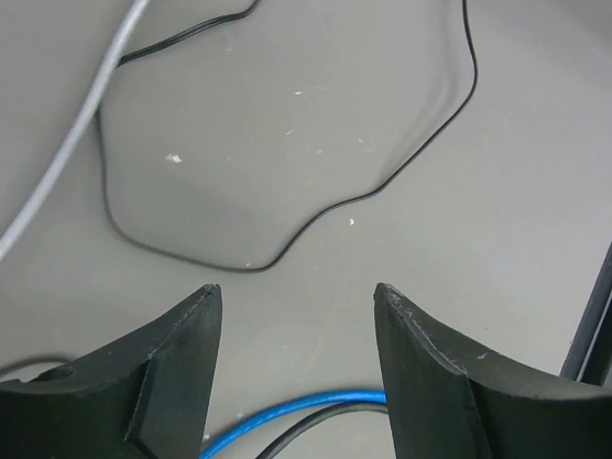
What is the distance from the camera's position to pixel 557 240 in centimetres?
30.4

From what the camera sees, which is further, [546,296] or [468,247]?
[546,296]

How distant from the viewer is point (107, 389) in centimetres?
6.3

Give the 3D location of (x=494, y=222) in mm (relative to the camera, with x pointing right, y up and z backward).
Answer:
(125, 4, -288)

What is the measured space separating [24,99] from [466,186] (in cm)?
25.4

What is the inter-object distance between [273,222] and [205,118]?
0.222ft

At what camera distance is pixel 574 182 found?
0.305m

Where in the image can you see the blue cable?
(296, 404)

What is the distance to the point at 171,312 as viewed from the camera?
115 mm

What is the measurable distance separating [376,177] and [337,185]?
0.085 feet

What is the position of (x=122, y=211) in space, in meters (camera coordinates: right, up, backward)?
(-0.095, 0.009, -0.221)

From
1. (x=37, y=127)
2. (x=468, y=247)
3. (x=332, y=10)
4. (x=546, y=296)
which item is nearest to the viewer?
(x=37, y=127)

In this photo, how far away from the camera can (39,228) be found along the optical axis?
0.688 ft

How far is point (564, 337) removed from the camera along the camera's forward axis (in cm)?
31.1

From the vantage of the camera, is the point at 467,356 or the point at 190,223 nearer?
the point at 467,356

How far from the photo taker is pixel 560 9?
11.56 inches

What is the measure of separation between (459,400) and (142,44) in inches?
8.77

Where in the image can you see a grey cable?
(57, 163)

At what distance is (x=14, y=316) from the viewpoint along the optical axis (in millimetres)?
208
